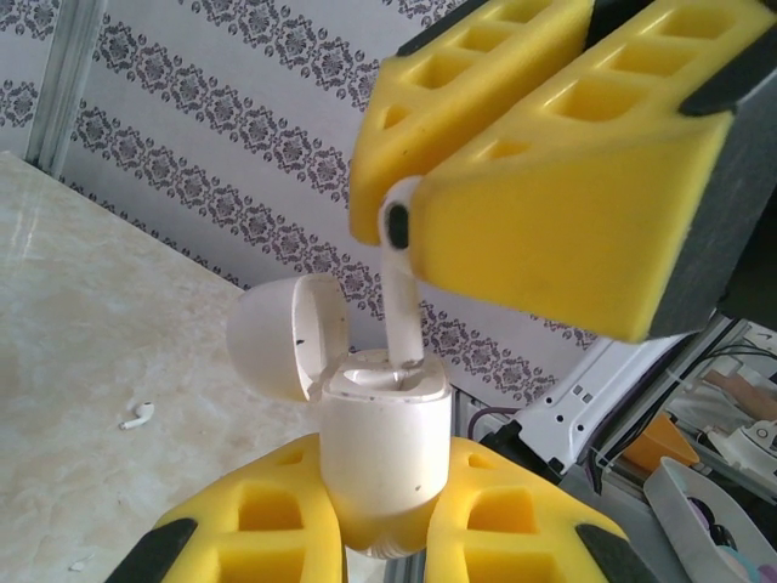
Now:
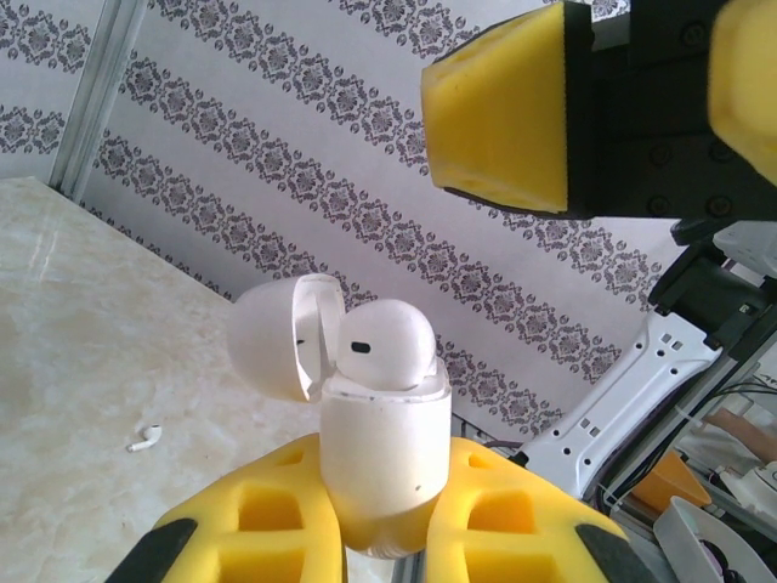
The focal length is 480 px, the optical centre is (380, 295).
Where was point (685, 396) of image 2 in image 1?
[676, 359]
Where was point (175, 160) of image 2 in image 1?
[156, 132]
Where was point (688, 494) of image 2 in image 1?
[677, 454]
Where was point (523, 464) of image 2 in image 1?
[517, 435]
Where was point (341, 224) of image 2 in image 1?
[330, 194]
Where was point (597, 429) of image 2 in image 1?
[590, 395]
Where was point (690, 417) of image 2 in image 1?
[680, 379]
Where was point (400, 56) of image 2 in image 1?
[385, 16]
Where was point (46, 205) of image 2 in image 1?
[24, 181]
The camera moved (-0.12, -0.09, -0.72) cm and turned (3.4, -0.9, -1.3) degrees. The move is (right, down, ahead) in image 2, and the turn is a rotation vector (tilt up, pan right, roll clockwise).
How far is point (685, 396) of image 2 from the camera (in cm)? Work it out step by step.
Same point in image 1: (676, 359)
Lens distortion: small
Without the rotation = (676, 359) rotated by (-3.4, 0.9, 1.3) degrees = (688, 396)
Shift in x = 688 - 685 = 3 px, too small to triangulate
Depth by eye ≈ 68.3 cm
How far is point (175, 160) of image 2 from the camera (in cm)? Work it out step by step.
Same point in image 1: (156, 132)
Lens distortion: small
Without the rotation = (156, 132) rotated by (-3.4, 0.9, 1.3) degrees = (172, 159)
Shift in x = 172 - 175 = -3 px, too small to triangulate
Depth by eye ≈ 76.6 cm
